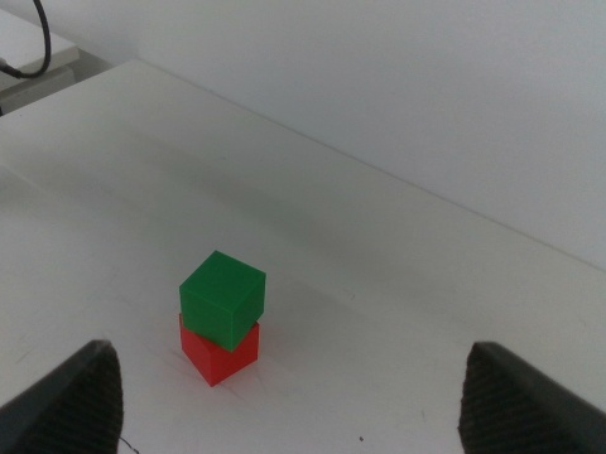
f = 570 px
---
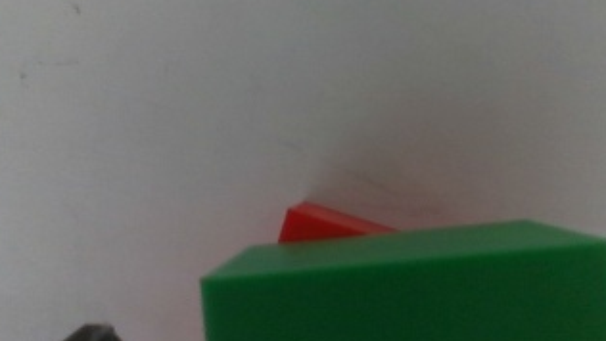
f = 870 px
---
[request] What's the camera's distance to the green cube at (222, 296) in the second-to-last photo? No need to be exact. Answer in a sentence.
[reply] From the lens, the green cube at (222, 296) in the second-to-last photo is about 44 centimeters away.
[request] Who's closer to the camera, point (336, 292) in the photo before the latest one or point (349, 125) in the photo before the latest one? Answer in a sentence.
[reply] When point (336, 292) in the photo before the latest one and point (349, 125) in the photo before the latest one are compared by distance to the camera, the closer is point (336, 292) in the photo before the latest one.
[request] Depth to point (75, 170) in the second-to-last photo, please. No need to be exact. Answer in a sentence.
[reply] The picture puts point (75, 170) in the second-to-last photo at a depth of 69 centimeters.
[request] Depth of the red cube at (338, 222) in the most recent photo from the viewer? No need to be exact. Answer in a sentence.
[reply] The camera is separated from the red cube at (338, 222) in the most recent photo by 20 centimeters.
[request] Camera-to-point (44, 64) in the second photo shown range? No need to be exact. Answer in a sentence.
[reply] From where the picture was taken, point (44, 64) in the second photo shown is about 21 centimeters away.
